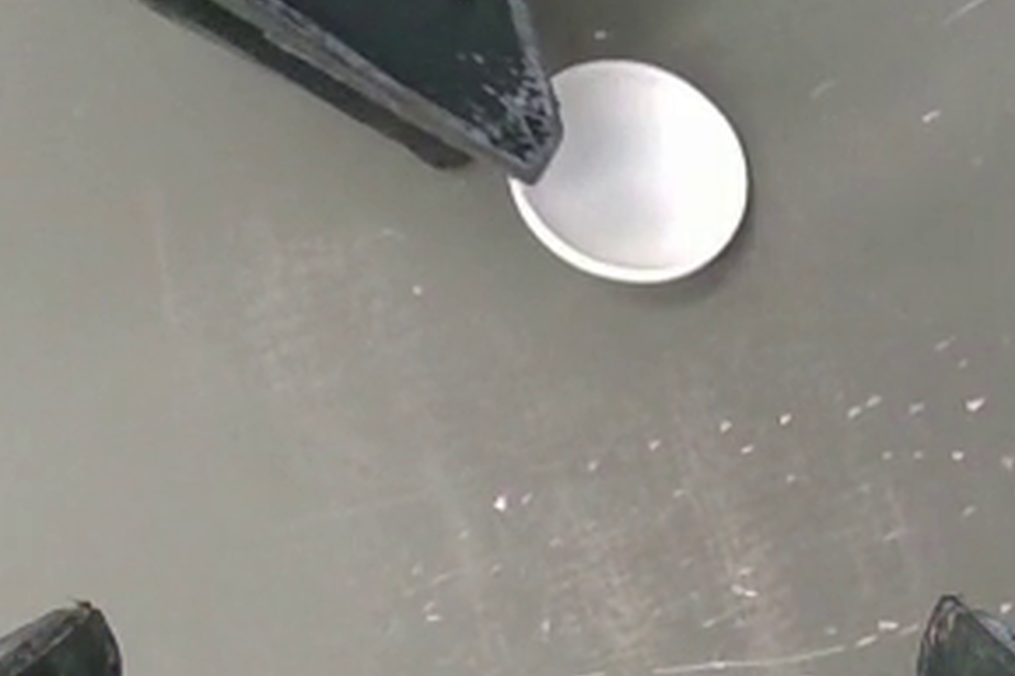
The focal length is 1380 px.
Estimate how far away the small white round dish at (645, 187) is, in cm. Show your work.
Real span ≈ 4.8 cm
Edge pixels: (599, 273), (677, 78)
Apparent span = √((677 − 599)² + (273 − 78)²) = 210 px
Distance from the camera = focal length × real span ÷ apparent span = 1380 × 4.8 ÷ 210 = 31.5 cm
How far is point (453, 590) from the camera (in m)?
0.303
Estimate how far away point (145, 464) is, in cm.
33.0
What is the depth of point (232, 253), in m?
0.335
